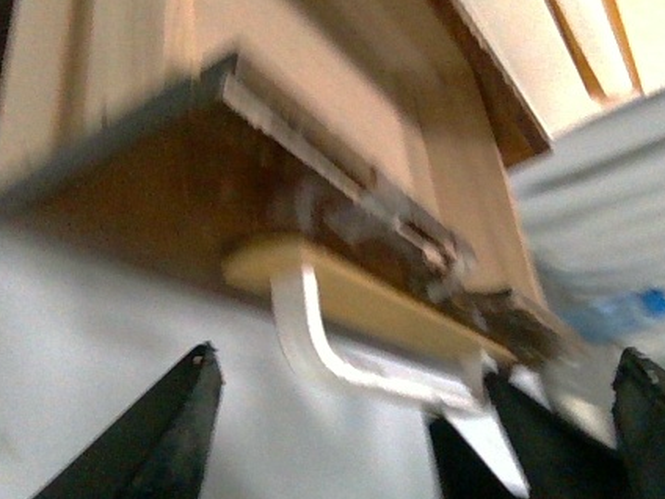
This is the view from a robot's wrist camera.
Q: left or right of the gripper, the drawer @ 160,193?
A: Left
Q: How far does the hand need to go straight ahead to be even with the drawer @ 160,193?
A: About 0.043 meters
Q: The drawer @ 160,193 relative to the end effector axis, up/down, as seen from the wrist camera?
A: Up 0.006 meters
